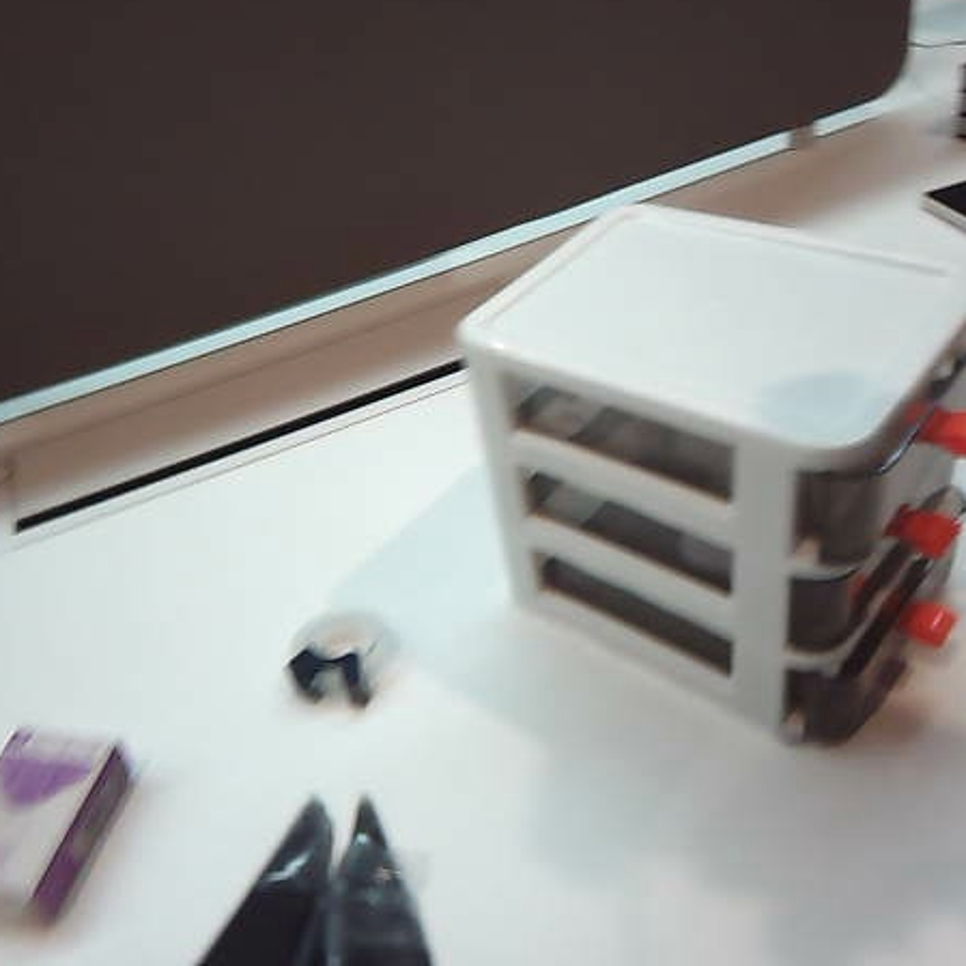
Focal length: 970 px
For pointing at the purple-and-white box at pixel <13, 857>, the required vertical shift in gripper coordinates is down.
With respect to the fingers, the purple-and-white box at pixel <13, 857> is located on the left.
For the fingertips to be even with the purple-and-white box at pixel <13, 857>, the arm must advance 7.8 inches.
